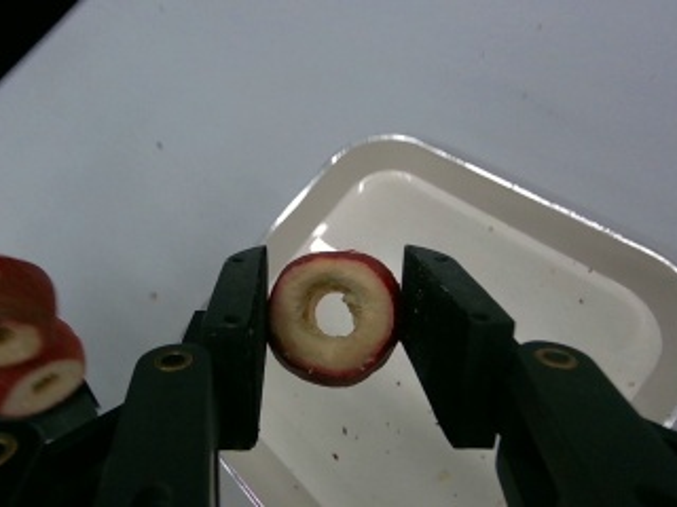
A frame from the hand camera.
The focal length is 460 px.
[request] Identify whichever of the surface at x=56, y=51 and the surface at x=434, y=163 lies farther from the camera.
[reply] the surface at x=56, y=51
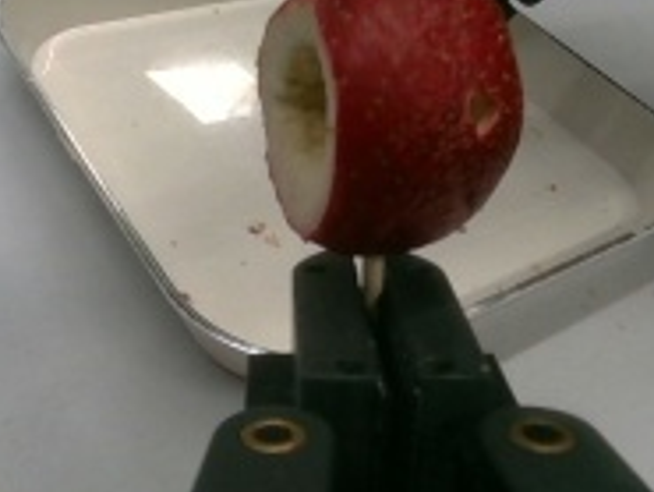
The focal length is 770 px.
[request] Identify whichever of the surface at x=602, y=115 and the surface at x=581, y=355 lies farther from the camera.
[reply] the surface at x=602, y=115
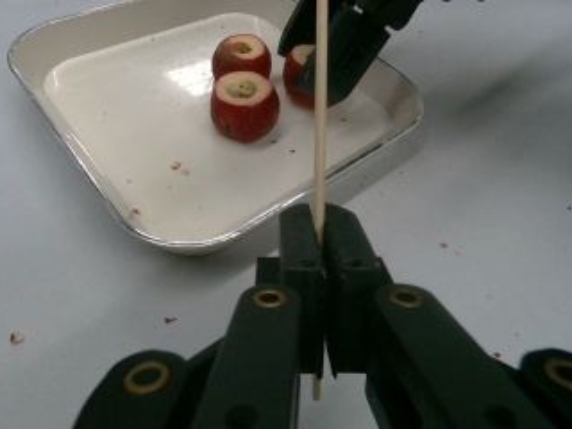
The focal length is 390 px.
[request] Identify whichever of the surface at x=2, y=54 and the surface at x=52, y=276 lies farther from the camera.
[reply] the surface at x=2, y=54
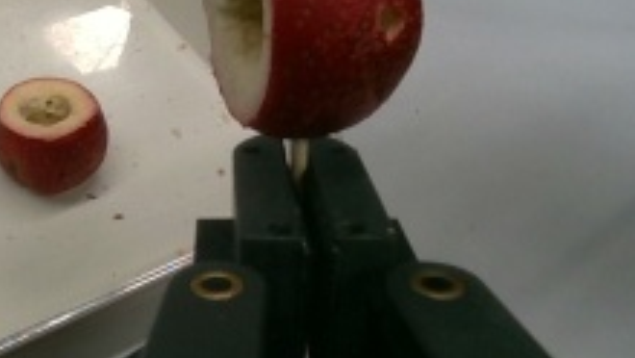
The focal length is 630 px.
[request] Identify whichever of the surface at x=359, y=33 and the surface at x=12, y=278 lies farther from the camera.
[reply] the surface at x=12, y=278
